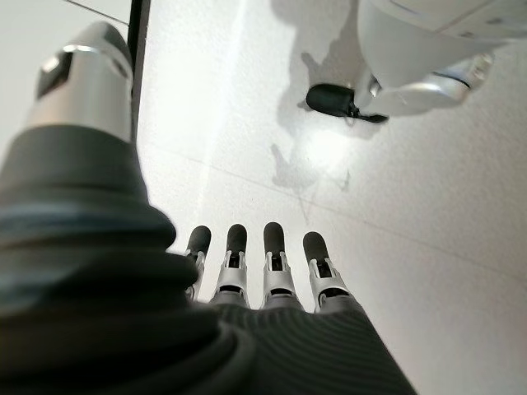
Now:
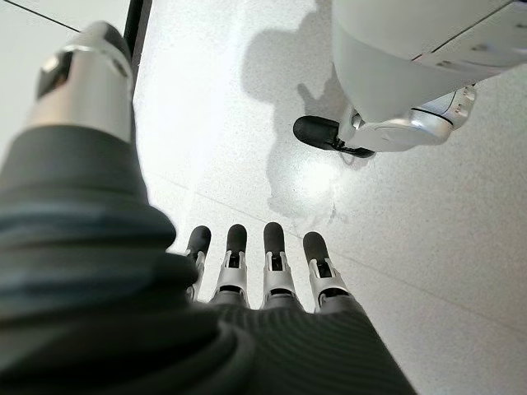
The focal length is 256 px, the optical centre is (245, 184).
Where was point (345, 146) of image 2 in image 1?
[360, 112]
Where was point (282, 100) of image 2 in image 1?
[295, 68]
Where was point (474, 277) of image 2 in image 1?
[485, 234]
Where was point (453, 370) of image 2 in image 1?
[462, 319]
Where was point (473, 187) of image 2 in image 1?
[488, 146]
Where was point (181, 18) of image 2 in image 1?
out of view
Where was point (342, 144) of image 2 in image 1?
[356, 111]
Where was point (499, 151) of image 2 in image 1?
[516, 108]
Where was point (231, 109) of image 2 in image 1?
[243, 81]
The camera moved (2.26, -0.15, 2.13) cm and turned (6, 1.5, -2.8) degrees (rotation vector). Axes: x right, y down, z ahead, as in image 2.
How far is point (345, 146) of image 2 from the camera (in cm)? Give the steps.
Match in image 1: (360, 112)
Lens distortion: small
With the camera's turn undone = (360, 112) rotated by (-6, -1.5, 2.8) degrees = (352, 146)
Parallax in x = 352 − 345 = 7 px, too small to triangulate
Depth by eye ≈ 52.8 cm
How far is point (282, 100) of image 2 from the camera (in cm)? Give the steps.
Match in image 1: (295, 68)
Lens distortion: small
With the camera's turn undone = (295, 68) rotated by (-6, -1.5, 2.8) degrees = (291, 102)
Parallax in x = 291 − 282 = 9 px, too small to triangulate
Depth by eye ≈ 60.2 cm
